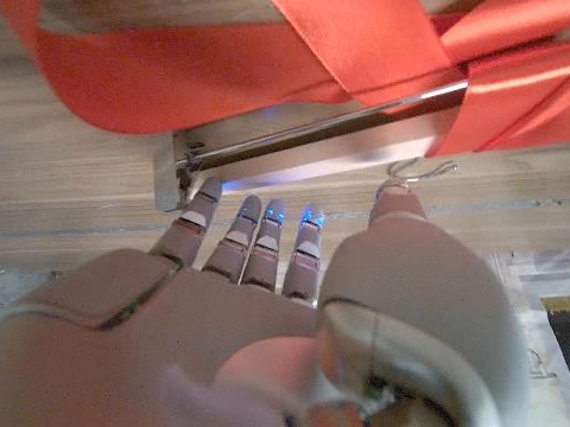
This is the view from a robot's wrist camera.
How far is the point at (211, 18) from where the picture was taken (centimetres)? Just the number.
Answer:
11.2
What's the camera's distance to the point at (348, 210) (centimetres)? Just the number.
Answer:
30.0
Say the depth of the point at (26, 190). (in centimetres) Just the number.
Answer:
25.9
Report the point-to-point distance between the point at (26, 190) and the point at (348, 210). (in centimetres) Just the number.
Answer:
32.7
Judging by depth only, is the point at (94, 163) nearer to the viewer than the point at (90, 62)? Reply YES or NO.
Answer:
NO
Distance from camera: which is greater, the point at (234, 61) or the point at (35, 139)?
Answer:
point at (35, 139)
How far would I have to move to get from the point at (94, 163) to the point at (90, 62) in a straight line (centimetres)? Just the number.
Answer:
11.1
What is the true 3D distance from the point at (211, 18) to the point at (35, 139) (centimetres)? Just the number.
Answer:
16.6
